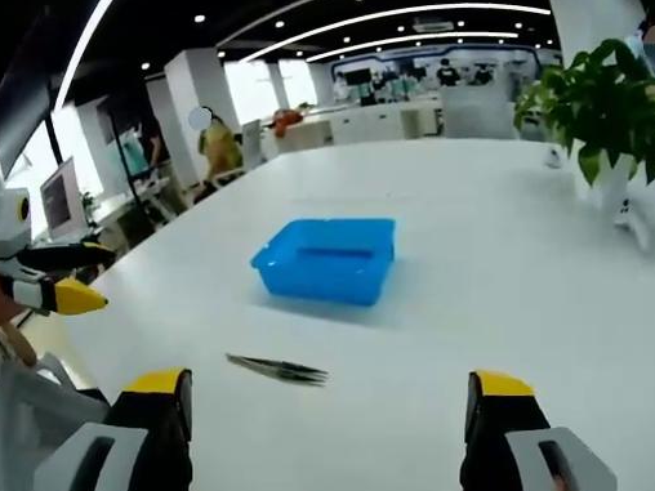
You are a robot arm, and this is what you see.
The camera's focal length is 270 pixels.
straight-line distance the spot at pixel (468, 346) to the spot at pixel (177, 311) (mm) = 397
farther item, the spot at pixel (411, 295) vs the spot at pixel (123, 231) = spot at pixel (123, 231)
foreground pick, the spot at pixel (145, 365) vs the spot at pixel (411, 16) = spot at pixel (145, 365)
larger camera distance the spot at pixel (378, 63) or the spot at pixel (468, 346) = spot at pixel (378, 63)
